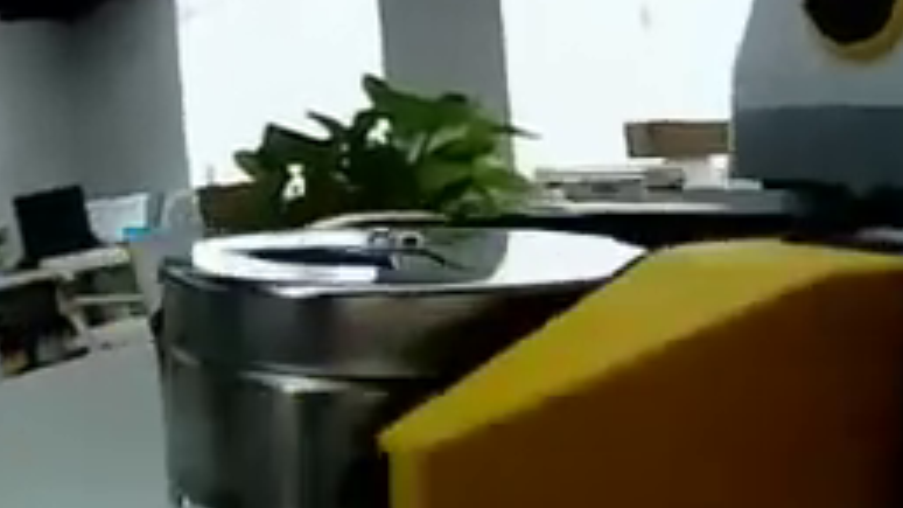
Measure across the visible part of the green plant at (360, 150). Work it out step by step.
Physical size: about 36.2 cm
Edge pixels: (235, 157), (508, 142)
Apparent size = sqrt((508 - 235)^2 + (157 - 142)^2) = 273 px
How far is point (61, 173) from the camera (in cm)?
487.8
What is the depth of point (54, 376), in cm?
106.4
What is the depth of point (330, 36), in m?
3.23
